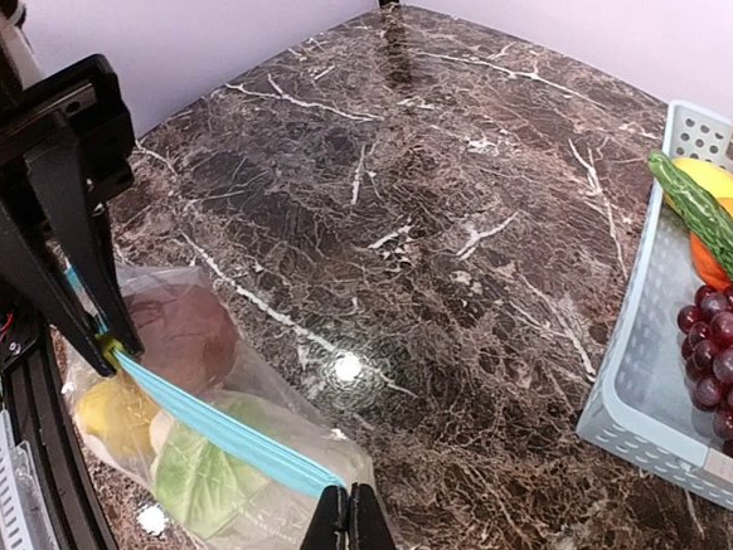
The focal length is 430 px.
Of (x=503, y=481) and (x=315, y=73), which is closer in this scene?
(x=503, y=481)

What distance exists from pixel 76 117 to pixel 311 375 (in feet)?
0.73

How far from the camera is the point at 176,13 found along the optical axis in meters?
0.52

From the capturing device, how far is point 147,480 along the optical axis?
13.9cm

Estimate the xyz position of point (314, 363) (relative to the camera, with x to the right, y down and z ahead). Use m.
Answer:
(-0.037, 0.062, 0.300)

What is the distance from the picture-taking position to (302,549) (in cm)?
6.5

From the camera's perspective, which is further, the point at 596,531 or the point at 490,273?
the point at 490,273

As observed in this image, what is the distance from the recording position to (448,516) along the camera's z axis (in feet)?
0.74

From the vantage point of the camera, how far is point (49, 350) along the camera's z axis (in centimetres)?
34.8

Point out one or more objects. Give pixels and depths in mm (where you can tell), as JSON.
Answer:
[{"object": "clear flat plastic zip-top bag", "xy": [315, 457]}, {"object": "food", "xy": [202, 472], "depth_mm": 135}, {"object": "yellow toy banana", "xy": [110, 412], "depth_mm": 140}, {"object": "green cucumber", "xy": [712, 227], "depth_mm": 208}, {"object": "narrow light-blue zipper strip", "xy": [221, 431], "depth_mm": 110}, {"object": "light-blue plastic lattice basket", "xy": [642, 415]}]

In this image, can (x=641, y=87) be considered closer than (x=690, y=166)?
No

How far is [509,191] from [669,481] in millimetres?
265

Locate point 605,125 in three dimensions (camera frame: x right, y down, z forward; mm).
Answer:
(258, -162, 399)

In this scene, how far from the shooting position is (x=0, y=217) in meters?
0.10

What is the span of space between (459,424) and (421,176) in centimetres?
22.9

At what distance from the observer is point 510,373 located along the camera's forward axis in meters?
0.27

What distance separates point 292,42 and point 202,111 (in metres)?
0.23

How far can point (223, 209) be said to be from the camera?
414mm
